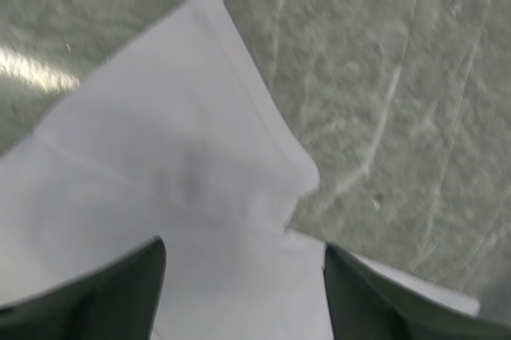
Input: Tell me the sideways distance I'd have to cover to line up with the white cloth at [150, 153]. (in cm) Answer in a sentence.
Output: I'd say 6.6 cm left.
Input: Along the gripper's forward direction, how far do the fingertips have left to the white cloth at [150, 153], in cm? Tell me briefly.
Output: 9.4 cm forward.
